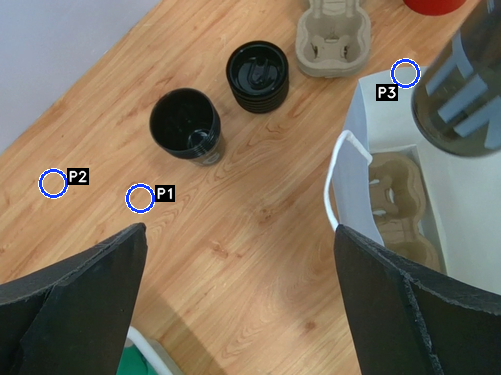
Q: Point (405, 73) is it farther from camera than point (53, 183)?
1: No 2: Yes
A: 1
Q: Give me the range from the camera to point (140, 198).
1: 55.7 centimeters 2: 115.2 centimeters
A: 1
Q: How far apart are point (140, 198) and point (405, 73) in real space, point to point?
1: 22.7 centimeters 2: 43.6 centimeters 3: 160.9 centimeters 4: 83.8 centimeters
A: 2
